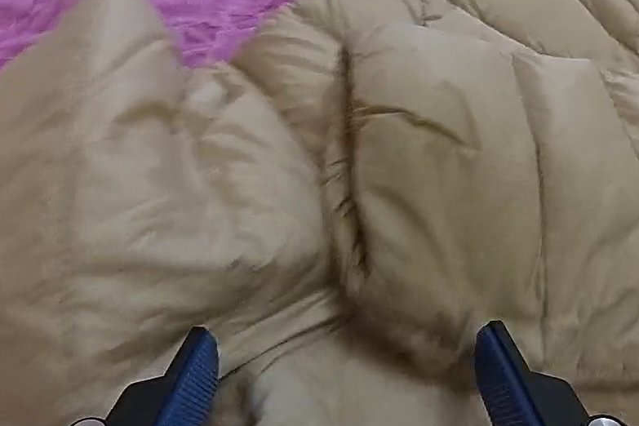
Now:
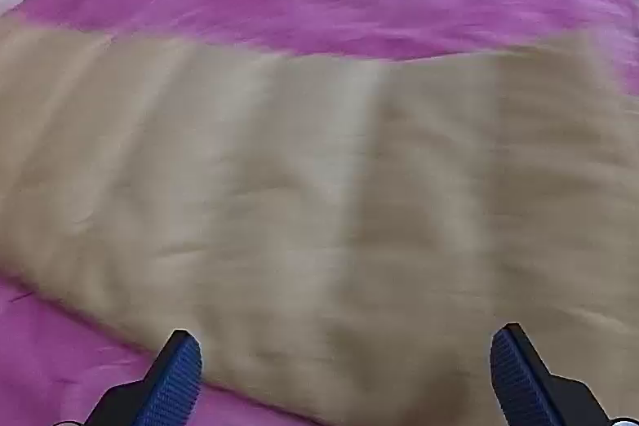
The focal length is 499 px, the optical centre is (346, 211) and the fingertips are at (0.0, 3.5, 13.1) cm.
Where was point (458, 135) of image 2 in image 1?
out of view
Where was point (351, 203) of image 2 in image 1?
out of view
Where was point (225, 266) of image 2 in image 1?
out of view
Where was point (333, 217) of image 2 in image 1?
out of view
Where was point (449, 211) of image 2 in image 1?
out of view
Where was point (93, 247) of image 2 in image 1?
out of view
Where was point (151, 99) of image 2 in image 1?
out of view
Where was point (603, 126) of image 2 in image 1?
[64, 83]
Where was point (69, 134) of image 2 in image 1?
out of view
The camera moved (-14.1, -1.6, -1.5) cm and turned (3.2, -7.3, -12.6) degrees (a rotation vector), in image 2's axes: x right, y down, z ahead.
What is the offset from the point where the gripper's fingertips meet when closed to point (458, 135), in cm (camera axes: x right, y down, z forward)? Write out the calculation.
Same point in image 1: out of view, so can't triangulate
Estimated depth ≈ 17.0 cm
Right of the camera = (x - centre x) × depth / focal length = (458 - 346) × 17.0 / 499 = 3.8 cm
Down from the camera = (y - centre y) × depth / focal length = (135 - 211) × 17.0 / 499 = -2.6 cm
From the fingertips = (right, down, depth) - fingertips = (3.8, -2.6, 17.0) - (0.0, 3.5, 13.1) = (3.8, -6.1, 3.9) cm
Between the fingers? no
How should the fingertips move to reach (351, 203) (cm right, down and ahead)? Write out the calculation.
Same point in image 1: out of view, so can't triangulate
Estimated depth ≈ 17.3 cm
Right of the camera = (x - centre x) × depth / focal length = (351 - 346) × 17.3 / 499 = 0.2 cm
Down from the camera = (y - centre y) × depth / focal length = (203 - 211) × 17.3 / 499 = -0.3 cm
From the fingertips = (right, down, depth) - fingertips = (0.2, -0.3, 17.3) - (0.0, 3.5, 13.1) = (0.2, -3.8, 4.2) cm
Between the fingers? no
